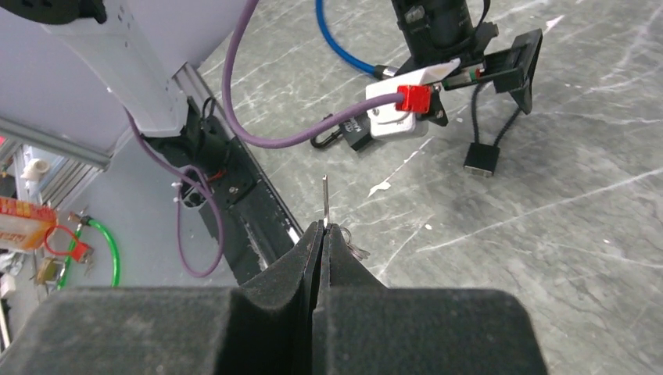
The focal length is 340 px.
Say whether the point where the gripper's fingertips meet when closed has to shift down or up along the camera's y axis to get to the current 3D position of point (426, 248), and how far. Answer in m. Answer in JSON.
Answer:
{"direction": "down", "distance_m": 0.055}

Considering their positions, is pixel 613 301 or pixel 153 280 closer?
pixel 613 301

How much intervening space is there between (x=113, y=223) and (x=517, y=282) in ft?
2.372

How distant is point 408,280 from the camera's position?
1.302 feet

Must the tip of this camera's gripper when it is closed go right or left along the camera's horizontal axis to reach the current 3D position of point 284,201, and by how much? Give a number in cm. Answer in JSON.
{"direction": "left", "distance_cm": 7.5}

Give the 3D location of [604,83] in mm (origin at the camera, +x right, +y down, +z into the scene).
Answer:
(294, -112, 370)

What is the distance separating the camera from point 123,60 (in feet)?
1.114

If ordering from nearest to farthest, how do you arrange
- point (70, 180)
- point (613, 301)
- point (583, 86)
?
point (613, 301) → point (583, 86) → point (70, 180)

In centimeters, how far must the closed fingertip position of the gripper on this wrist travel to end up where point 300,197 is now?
35.7

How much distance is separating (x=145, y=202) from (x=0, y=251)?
540 millimetres

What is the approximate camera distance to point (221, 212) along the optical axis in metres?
0.556

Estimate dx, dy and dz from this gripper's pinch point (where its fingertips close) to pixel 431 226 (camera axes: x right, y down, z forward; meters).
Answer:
(0.117, 0.029, 0.256)

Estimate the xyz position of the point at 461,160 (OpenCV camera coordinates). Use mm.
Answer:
(151, -31, 413)

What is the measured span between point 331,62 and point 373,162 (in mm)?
203

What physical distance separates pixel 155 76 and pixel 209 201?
233mm

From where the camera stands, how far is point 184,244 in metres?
0.574

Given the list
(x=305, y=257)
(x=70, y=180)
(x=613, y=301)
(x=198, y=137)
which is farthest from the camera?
(x=70, y=180)

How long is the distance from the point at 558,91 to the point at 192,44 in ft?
2.260

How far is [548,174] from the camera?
367 millimetres

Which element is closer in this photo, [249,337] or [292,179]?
[249,337]

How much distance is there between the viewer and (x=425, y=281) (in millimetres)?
388

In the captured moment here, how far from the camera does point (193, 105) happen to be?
0.499 meters

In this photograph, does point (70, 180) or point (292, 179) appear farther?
point (70, 180)

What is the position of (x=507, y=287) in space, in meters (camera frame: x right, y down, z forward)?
(0.177, 0.105, 0.351)

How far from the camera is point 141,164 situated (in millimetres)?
702

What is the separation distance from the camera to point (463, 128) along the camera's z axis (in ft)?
1.394

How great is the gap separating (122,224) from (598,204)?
767mm
